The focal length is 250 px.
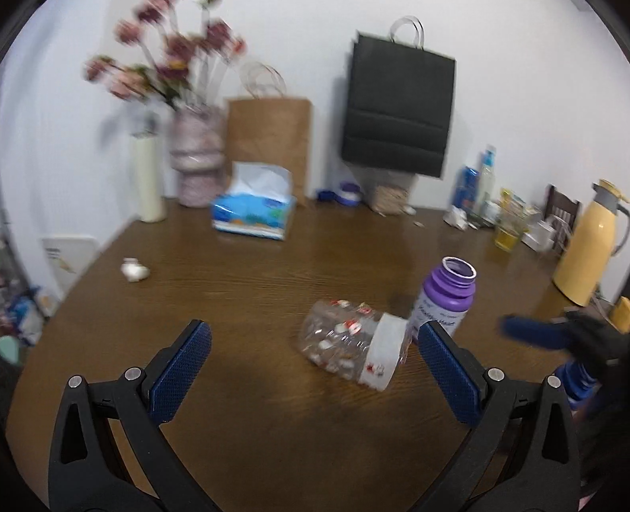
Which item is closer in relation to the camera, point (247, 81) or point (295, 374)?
point (295, 374)

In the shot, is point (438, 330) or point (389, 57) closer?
point (438, 330)

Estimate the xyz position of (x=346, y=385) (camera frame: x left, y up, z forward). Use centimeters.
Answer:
(-3.1, -12.6, 21.3)

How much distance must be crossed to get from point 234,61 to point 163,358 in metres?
0.65

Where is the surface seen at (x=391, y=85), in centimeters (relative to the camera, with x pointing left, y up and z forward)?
(-16.8, 37.3, 42.5)

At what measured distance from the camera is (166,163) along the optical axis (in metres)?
0.54

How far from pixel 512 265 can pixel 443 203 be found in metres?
0.34

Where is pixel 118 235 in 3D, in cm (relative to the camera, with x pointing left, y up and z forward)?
(40.5, 4.0, 38.6)

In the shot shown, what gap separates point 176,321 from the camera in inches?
9.86

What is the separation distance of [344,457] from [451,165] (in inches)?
31.62

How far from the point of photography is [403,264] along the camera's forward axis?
0.42 metres

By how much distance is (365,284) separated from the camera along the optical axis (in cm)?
35.9

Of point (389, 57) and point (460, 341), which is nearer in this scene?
point (460, 341)

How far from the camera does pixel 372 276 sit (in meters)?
0.38

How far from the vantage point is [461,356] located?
75 mm

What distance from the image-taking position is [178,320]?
0.826ft

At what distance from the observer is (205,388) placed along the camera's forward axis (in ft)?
0.62

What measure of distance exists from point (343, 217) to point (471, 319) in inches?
14.39

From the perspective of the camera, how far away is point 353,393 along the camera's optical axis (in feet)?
0.68

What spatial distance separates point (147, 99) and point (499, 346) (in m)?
0.77

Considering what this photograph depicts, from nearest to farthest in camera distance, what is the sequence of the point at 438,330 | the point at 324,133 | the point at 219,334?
the point at 438,330
the point at 219,334
the point at 324,133

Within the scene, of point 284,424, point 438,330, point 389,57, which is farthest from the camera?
point 389,57

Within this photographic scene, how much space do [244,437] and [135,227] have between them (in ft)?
1.55
